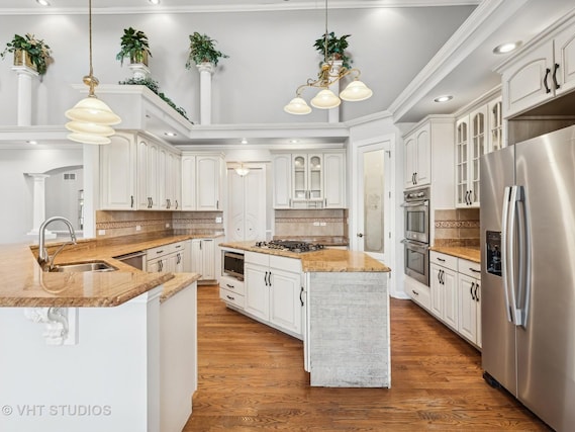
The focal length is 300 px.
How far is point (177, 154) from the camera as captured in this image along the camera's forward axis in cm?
544

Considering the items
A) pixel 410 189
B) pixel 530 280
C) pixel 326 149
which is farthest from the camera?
pixel 326 149

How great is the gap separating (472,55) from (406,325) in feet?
8.85

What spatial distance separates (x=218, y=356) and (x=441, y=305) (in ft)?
7.65

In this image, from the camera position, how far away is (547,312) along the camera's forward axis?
1.67 meters

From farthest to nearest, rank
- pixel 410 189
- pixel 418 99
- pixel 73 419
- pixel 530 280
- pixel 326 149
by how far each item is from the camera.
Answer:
pixel 326 149 → pixel 410 189 → pixel 418 99 → pixel 530 280 → pixel 73 419

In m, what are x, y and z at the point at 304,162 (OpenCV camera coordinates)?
(0.31, -0.95, 5.38)

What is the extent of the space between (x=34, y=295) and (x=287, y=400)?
5.56 feet

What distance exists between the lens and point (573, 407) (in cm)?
153

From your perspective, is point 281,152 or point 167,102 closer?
point 167,102

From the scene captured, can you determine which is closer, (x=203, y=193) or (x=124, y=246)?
(x=124, y=246)

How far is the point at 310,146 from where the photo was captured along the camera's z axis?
558cm

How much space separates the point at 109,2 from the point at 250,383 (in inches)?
268

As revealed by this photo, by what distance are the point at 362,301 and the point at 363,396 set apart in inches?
25.0

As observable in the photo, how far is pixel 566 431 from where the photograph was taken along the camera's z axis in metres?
1.57

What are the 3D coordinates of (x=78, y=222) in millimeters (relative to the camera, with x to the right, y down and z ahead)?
(-5859, 170, 8560)

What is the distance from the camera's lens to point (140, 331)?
1.20 m

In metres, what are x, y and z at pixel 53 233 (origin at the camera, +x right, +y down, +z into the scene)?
(-5.03, 0.37, 6.56)

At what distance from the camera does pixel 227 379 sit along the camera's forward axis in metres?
2.32

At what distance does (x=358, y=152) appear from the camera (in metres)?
4.87

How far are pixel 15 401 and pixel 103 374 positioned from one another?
0.39 meters

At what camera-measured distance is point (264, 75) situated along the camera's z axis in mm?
5754
